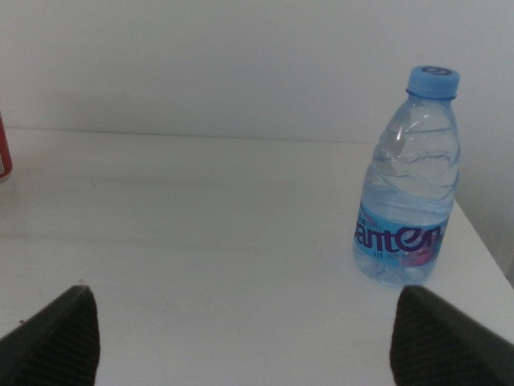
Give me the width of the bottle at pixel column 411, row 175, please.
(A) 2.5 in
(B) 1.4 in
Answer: (A) 2.5 in
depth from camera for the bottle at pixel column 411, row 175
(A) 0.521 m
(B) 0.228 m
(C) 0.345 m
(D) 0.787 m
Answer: (C) 0.345 m
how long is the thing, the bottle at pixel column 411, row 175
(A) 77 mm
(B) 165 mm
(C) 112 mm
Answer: (B) 165 mm
